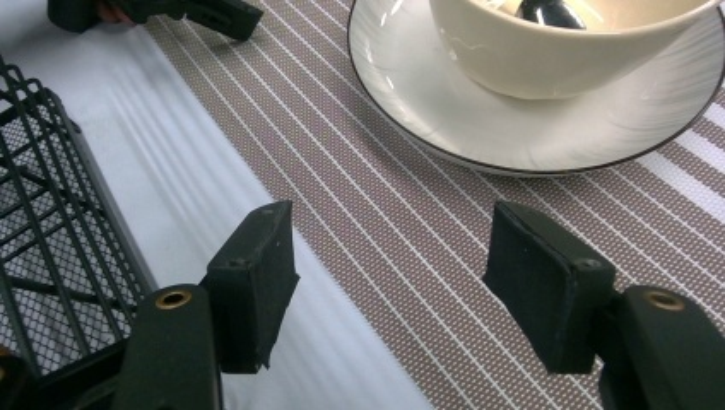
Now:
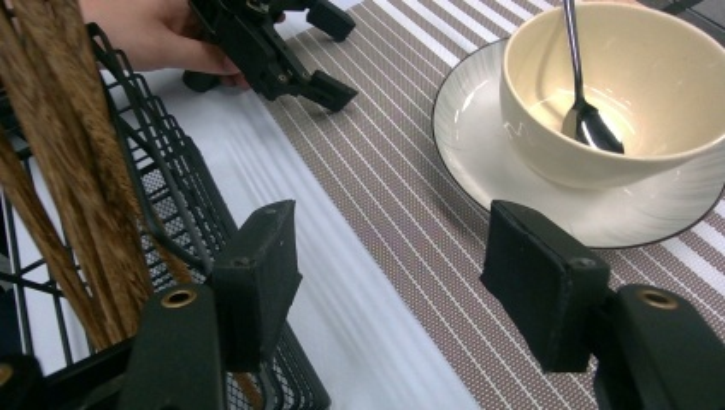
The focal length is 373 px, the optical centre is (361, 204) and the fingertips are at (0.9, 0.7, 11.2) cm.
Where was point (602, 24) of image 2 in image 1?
out of view
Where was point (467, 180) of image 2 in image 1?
[398, 105]
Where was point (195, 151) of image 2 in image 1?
[58, 108]
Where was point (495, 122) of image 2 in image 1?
[431, 32]
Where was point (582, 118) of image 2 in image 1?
[534, 2]
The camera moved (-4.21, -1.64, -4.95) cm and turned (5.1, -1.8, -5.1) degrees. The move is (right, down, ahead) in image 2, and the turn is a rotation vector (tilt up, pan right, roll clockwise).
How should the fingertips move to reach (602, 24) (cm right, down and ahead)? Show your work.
Match in image 1: out of view, so can't triangulate
Depth by eye ≈ 23.7 cm
Right of the camera ≈ 15.5 cm
Down from the camera ≈ -11.6 cm
From the fingertips = (right, down, depth) − fingertips = (15.5, -11.6, 23.7) − (0.9, 0.7, 11.2) = (14.6, -12.3, 12.5) cm
Between the fingers? no
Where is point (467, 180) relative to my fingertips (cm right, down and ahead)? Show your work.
Match in image 1: (398, 105)
Lens distortion: small
Without the rotation = (398, 105) rotated by (-5.1, 1.8, 5.1) degrees = (416, 144)
Parallax in x = 416 − 467 = -51 px
Pixels from centre = 416 − 361 = 55 px
Depth = (focal length × move right − pixels from centre × move ahead) / parallax = (373 × (-4.21) − 55 × (-4.95)) / (-51) = (-1570.33 − (-272.25)) / (-51) = -1298.08 / (-51) = 25.5 cm
Right of the camera = (x − centre x) × depth / focal length = (467 − 361) × 25.5 / 373 = 7.2 cm
Down from the camera = (y − centre y) × depth / focal length = (180 − 204) × 25.5 / 373 = -1.6 cm
From the fingertips = (right, down, depth) − fingertips = (7.2, -1.6, 25.5) − (0.9, 0.7, 11.2) = (6.3, -2.3, 14.3) cm
Between the fingers? no
